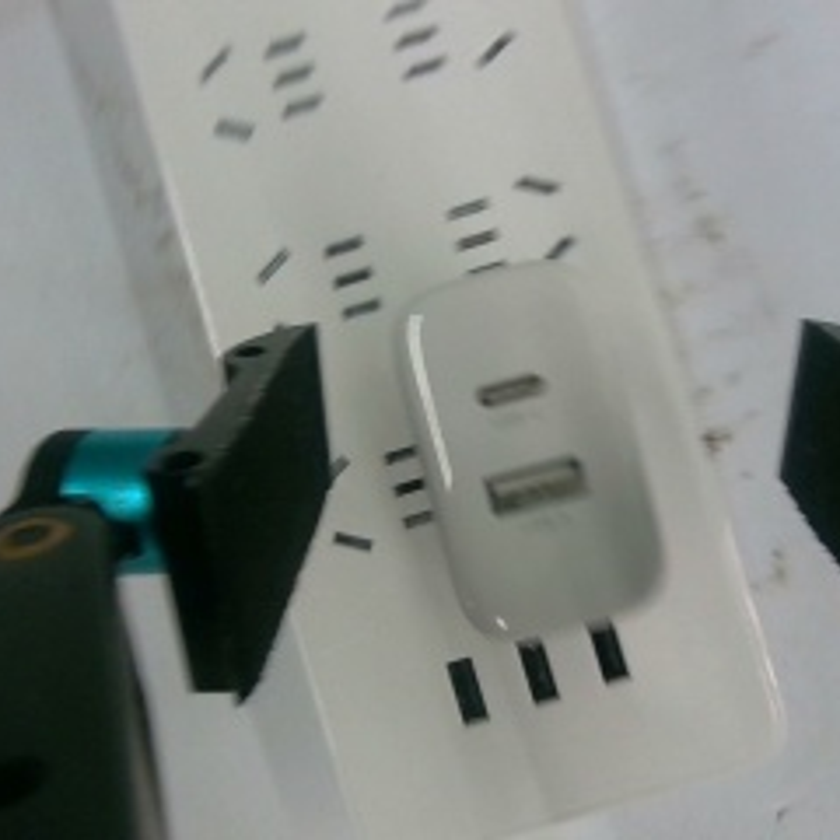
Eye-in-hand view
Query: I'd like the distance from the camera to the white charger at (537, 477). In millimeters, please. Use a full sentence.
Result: In this image, the depth of the white charger at (537, 477) is roughly 144 mm.
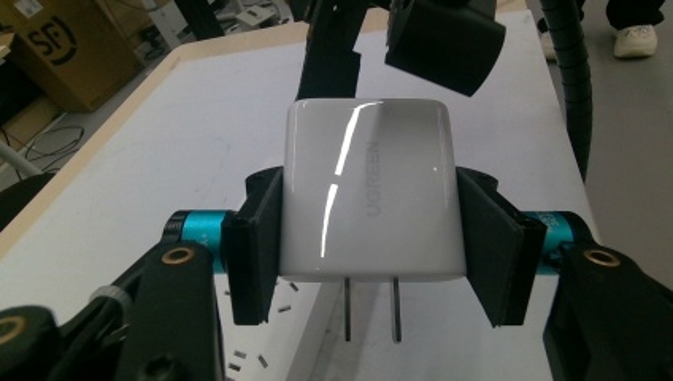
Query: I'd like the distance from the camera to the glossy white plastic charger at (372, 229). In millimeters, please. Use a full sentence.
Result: In this image, the depth of the glossy white plastic charger at (372, 229) is roughly 79 mm.
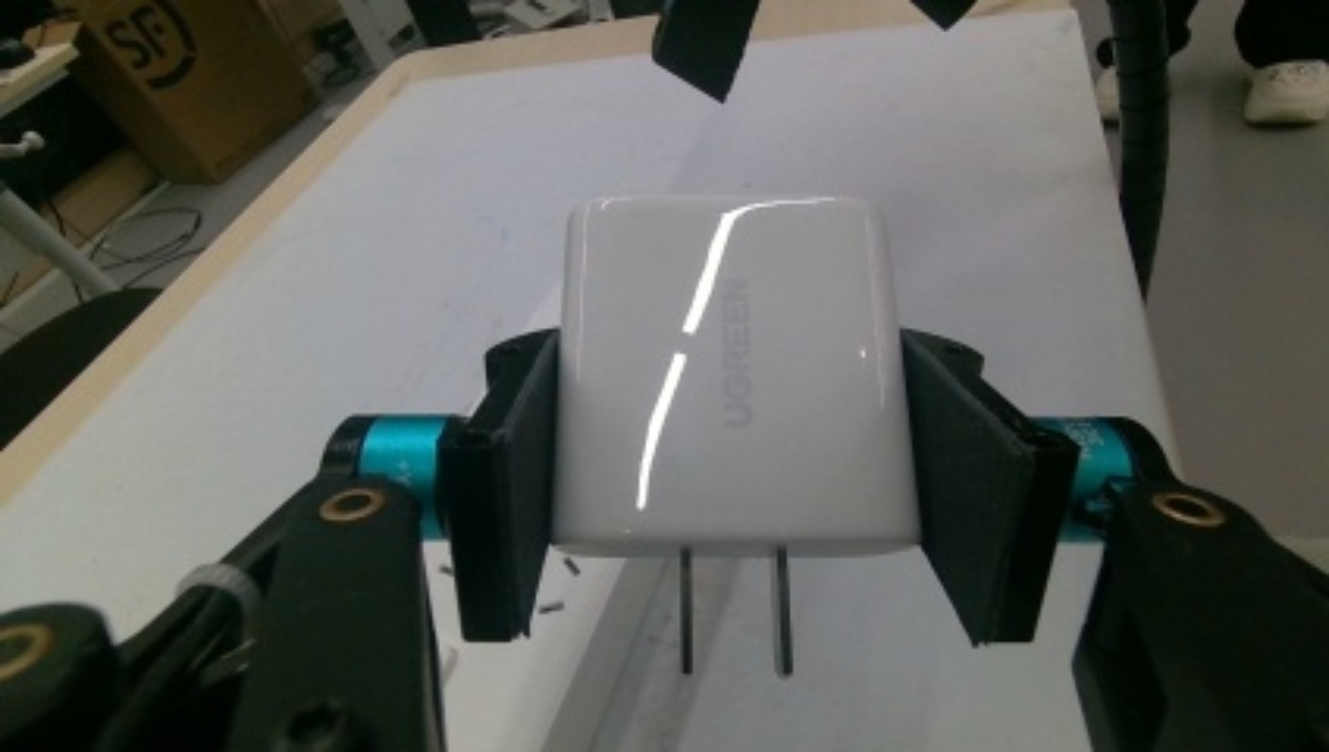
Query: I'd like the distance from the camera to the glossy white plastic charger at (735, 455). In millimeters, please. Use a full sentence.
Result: In this image, the depth of the glossy white plastic charger at (735, 455) is roughly 79 mm.
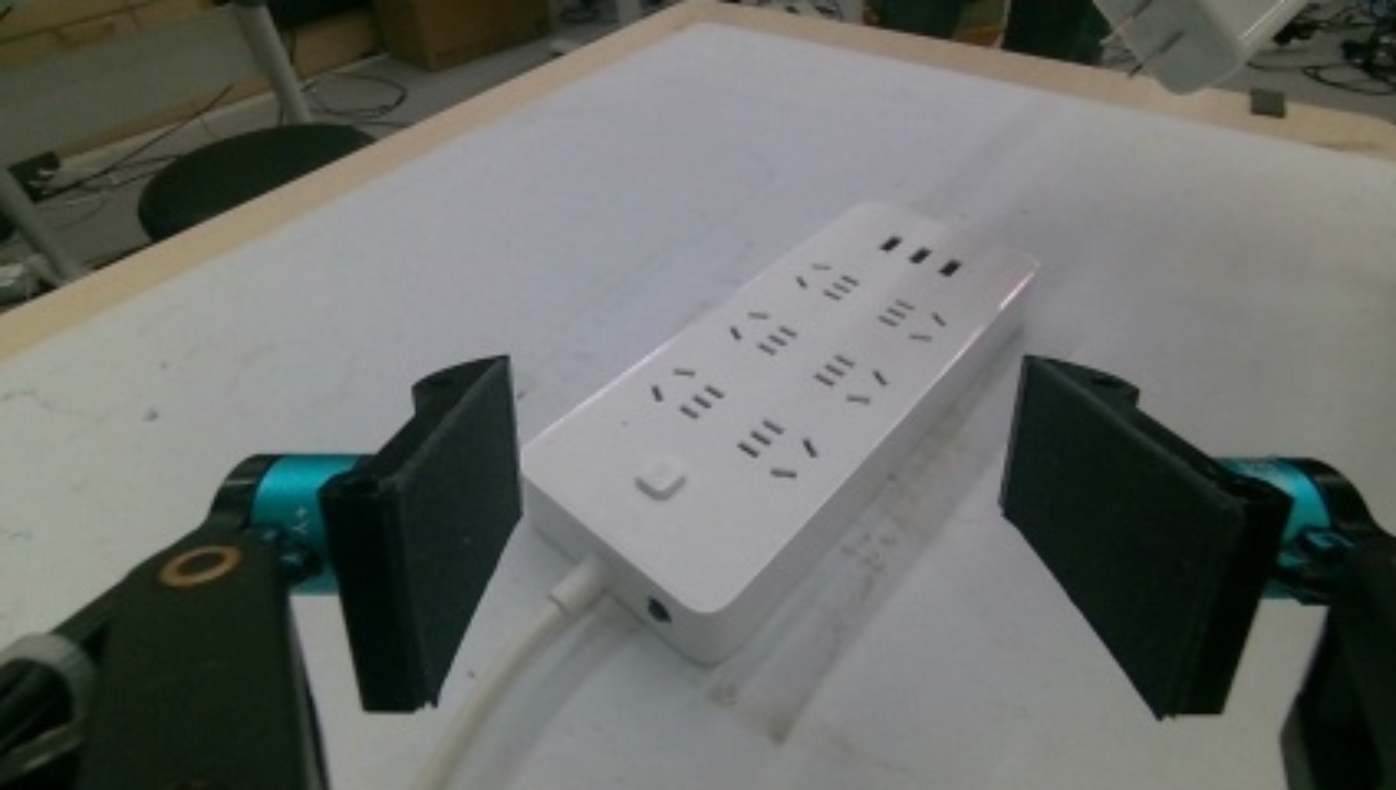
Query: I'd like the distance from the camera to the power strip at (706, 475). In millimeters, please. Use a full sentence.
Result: In this image, the depth of the power strip at (706, 475) is roughly 220 mm.
